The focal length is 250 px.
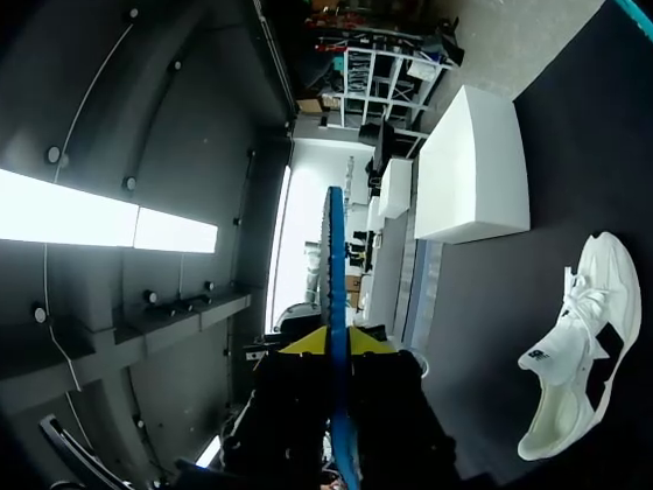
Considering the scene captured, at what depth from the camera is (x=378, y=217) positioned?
2.57m

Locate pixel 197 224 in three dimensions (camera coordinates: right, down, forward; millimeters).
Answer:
(-1216, -184, 2076)

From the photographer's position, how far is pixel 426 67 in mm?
2404

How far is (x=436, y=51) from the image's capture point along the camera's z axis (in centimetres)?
208.1

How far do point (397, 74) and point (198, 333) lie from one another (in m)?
5.19

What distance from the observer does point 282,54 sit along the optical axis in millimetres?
3243

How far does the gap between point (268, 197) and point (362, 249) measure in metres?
2.23

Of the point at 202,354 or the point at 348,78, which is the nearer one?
the point at 348,78

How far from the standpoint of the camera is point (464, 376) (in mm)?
498

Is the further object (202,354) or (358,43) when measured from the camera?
(202,354)

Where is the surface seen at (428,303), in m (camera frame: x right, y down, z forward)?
(0.397, 0.233, 0.881)

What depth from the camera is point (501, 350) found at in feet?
1.25

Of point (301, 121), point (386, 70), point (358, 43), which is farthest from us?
point (301, 121)

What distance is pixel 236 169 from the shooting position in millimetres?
4271

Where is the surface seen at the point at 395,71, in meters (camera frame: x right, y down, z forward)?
(0.977, -2.515, 2.803)

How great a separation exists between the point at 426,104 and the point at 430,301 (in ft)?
12.42

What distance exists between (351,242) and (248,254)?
2.12 metres

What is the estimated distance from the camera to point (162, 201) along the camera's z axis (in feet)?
8.47

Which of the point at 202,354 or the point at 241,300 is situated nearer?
the point at 202,354

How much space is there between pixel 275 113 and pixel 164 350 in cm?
466.3

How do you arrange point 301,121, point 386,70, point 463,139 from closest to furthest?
point 463,139, point 386,70, point 301,121

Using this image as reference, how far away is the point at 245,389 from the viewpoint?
188.49 inches

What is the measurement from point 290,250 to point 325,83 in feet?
10.59
